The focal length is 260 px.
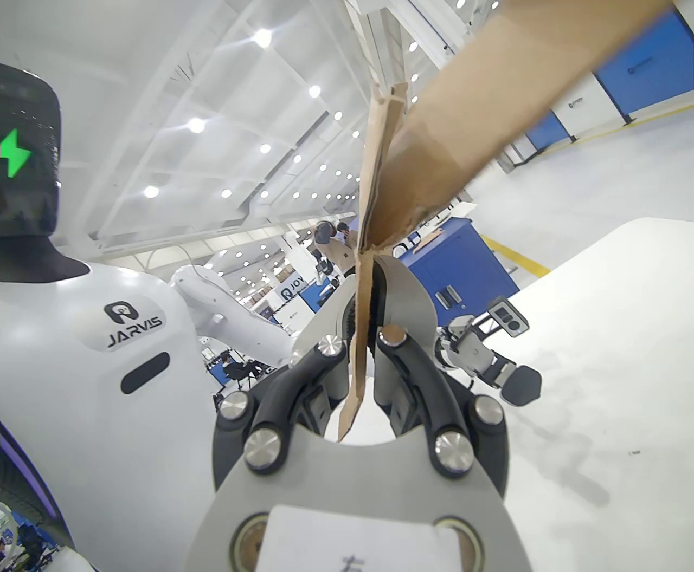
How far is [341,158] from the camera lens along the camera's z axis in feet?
21.10

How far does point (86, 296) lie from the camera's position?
0.27 metres

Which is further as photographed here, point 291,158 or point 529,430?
point 291,158

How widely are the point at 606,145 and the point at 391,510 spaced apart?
486.2 cm

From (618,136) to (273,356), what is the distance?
15.884ft

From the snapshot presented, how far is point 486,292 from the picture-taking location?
1.32 metres

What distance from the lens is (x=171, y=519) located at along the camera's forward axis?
26.6 centimetres

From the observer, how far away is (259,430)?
6.1cm

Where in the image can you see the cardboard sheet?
(428,163)

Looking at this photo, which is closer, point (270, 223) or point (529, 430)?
point (529, 430)

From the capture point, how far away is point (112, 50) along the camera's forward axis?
7.652 ft

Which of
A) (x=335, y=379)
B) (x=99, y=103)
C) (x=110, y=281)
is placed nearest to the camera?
(x=335, y=379)

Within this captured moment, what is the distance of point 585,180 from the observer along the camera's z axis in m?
2.89

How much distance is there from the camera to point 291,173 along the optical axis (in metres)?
6.07

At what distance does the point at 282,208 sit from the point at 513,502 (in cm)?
664.9

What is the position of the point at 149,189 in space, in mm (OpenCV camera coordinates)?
(-3355, -1298, 3860)

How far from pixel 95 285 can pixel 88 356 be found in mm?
96

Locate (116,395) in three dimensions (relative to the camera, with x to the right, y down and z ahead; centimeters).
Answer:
(-26.1, 13.2, 24.9)
